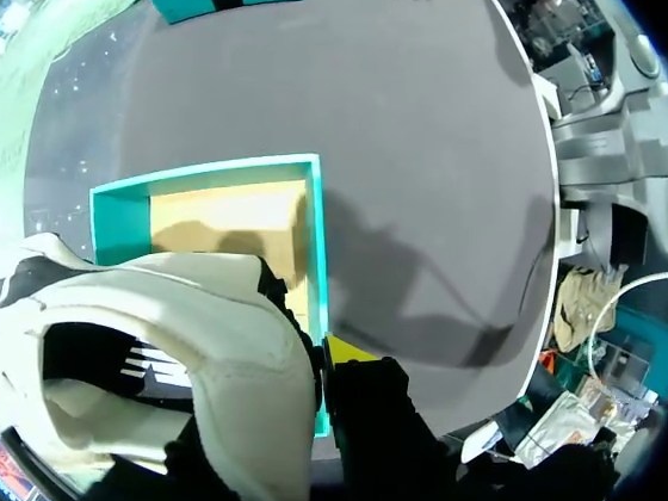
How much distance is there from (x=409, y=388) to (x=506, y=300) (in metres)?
0.285

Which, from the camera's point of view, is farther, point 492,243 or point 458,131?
point 492,243

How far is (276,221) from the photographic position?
37.0cm

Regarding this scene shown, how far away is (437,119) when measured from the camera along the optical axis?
0.388 meters

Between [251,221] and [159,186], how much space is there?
14.9 cm

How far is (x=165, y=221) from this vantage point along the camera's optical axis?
1.135 feet

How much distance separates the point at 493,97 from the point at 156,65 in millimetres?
705

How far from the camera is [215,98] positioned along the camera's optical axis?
0.333 metres

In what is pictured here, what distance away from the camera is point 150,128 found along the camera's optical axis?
322mm

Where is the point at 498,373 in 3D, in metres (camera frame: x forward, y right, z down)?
(0.497, 0.432, 0.320)

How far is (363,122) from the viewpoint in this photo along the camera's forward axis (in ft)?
1.223

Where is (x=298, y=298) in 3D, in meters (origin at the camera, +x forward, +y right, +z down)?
(0.392, -0.055, 0.077)

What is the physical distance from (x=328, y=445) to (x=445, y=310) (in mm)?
403

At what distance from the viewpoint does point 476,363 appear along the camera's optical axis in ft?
1.560

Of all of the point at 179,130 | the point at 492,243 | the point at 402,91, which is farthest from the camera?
the point at 492,243

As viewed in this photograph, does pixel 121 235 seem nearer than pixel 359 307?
Yes

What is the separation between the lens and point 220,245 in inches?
14.31
